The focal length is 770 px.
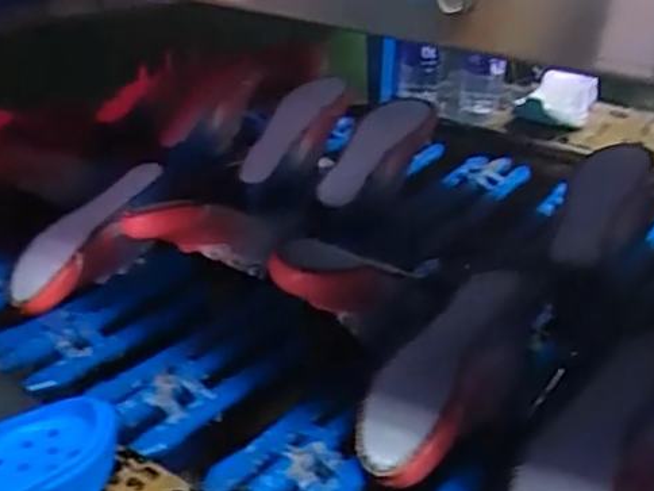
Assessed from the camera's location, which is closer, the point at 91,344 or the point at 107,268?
the point at 91,344

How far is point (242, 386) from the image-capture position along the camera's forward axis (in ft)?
2.194

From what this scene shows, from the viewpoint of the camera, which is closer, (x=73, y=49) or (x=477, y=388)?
(x=477, y=388)

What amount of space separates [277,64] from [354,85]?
13.8 cm

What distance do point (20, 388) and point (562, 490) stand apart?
1.472 ft

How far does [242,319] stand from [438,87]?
0.678 metres

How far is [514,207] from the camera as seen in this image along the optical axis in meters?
1.006

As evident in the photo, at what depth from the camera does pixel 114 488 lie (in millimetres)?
502

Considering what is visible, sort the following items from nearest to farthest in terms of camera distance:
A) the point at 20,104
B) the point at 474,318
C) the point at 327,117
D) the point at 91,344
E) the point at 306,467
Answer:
1. the point at 306,467
2. the point at 474,318
3. the point at 91,344
4. the point at 20,104
5. the point at 327,117

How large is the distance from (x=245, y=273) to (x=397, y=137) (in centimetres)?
27.2

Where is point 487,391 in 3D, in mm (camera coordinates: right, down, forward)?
(125, 114, 604)

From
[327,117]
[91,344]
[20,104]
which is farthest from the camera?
[327,117]

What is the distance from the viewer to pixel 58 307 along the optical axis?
756 mm

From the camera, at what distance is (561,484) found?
0.510 m

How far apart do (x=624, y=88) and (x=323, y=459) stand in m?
0.910

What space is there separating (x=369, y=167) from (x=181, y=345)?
335 millimetres

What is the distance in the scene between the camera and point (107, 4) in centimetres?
78.0

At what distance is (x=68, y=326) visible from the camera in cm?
72.7

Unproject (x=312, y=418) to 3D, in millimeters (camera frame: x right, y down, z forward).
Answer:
(-12, 141, 630)

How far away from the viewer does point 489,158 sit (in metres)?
1.107

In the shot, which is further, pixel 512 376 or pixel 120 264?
pixel 120 264

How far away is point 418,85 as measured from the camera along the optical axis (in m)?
1.247

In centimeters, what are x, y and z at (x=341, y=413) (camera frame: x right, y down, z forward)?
(1.2, 13.6, 62.7)
